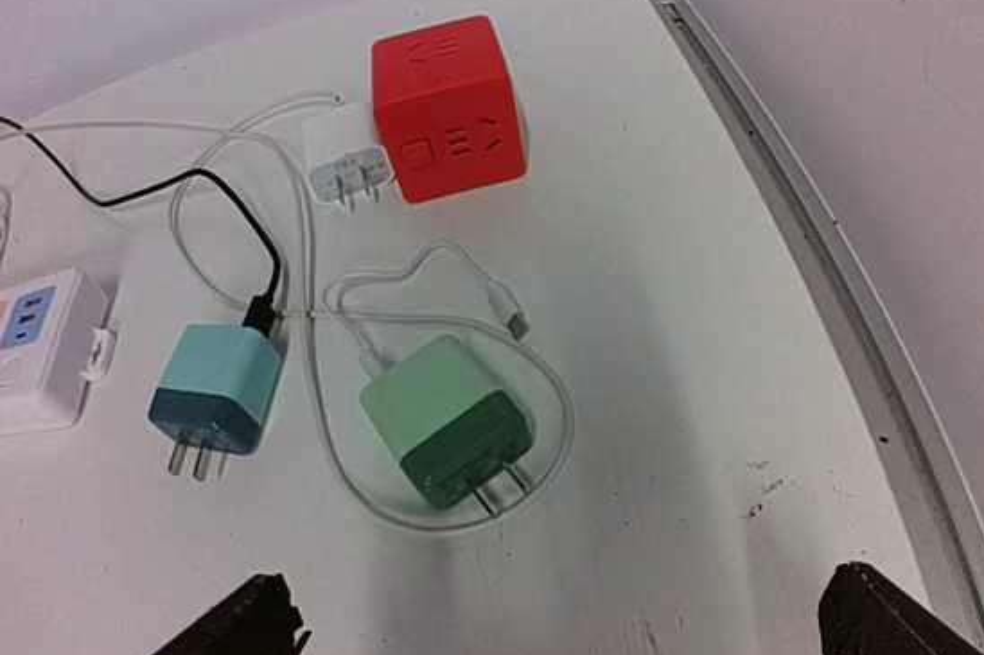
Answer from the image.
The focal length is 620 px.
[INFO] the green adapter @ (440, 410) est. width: 40mm
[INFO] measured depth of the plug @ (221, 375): 209mm
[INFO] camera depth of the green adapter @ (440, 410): 187mm
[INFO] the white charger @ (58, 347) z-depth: 218mm
